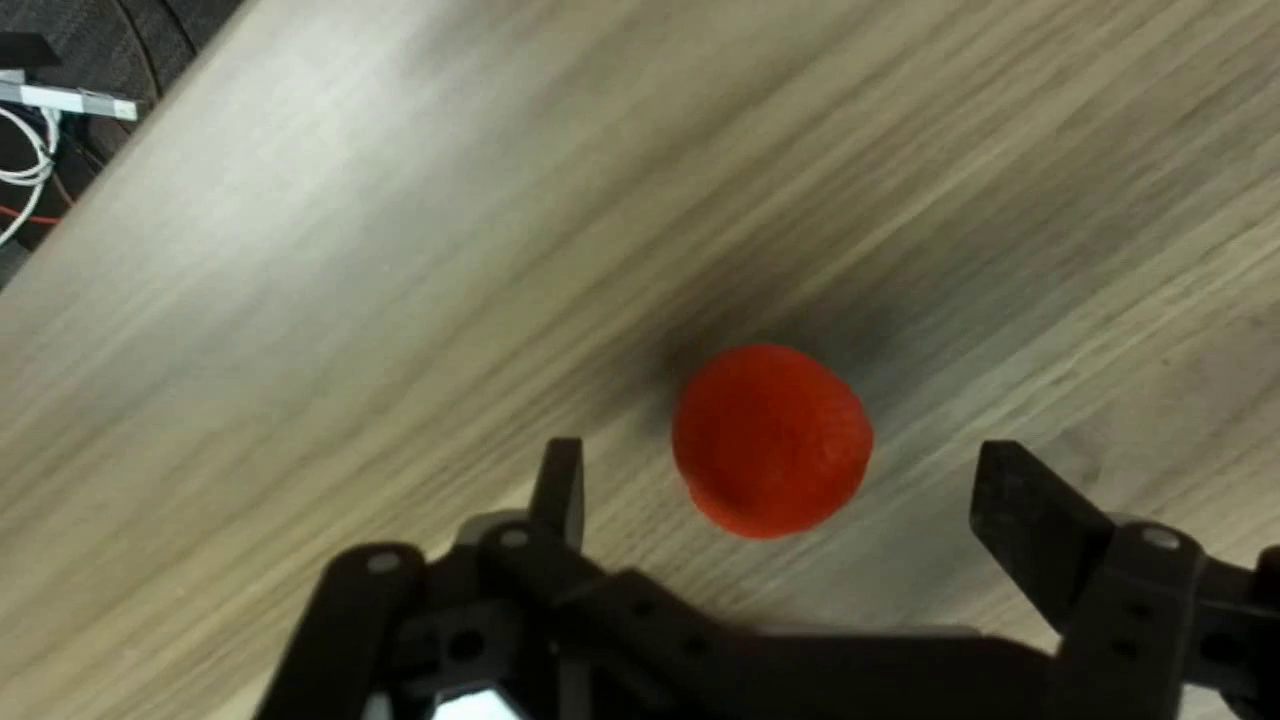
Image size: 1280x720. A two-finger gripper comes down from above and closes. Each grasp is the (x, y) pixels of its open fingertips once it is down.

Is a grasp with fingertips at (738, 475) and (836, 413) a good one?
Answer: No

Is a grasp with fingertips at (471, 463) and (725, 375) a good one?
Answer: No

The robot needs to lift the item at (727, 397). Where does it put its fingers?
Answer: [[631, 449], [897, 369]]

